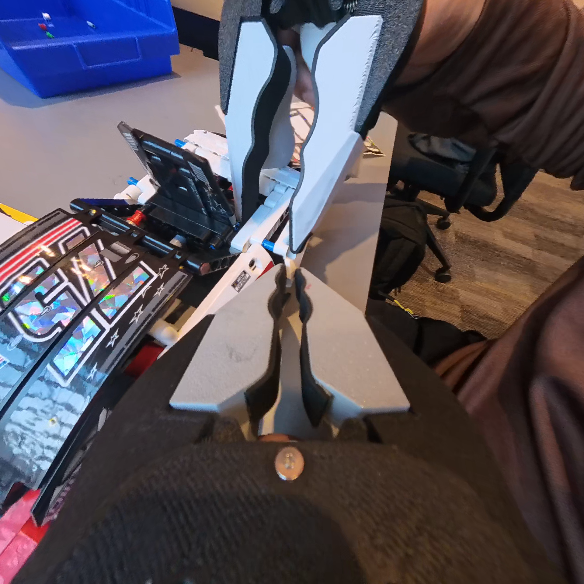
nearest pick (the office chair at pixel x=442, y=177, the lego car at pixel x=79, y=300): lego car
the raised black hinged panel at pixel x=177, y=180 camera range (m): 0.13
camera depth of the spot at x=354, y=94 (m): 0.11
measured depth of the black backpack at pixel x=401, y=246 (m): 0.66
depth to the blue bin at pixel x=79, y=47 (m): 0.28
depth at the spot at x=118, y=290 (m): 0.10
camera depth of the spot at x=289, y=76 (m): 0.13
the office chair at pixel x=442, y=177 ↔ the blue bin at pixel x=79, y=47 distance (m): 0.90
